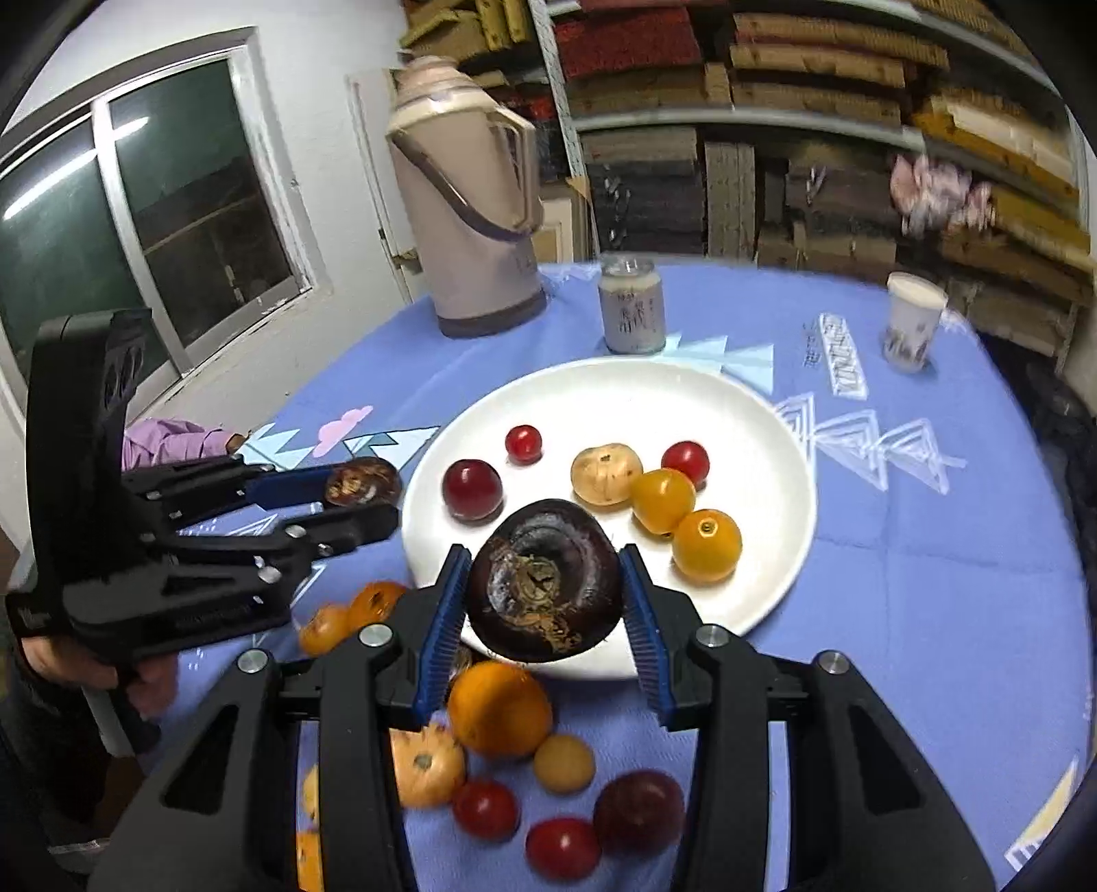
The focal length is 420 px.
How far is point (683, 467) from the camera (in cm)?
24.8
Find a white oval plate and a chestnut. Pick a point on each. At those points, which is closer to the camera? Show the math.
White oval plate: pixel (645, 404), depth ≈ 33.1 cm
Chestnut: pixel (542, 595), depth ≈ 10.1 cm
Depths: 10.1 < 33.1
Answer: chestnut
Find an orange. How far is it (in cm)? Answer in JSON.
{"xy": [500, 710], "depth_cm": 15.0}
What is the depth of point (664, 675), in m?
0.07
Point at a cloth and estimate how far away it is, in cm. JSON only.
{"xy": [184, 444], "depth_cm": 67.7}
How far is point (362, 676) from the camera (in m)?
0.06
